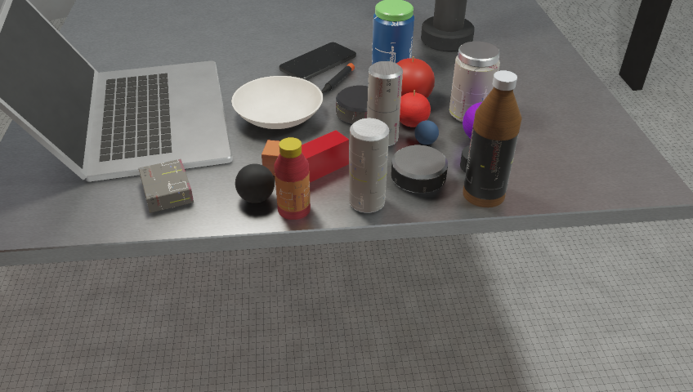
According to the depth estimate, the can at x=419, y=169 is 38 in from the camera.
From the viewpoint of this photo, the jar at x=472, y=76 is 42 in away.
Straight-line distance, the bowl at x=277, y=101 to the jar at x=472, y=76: 14 in.
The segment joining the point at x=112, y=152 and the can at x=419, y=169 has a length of 19 in.
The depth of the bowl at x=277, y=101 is 46 in.
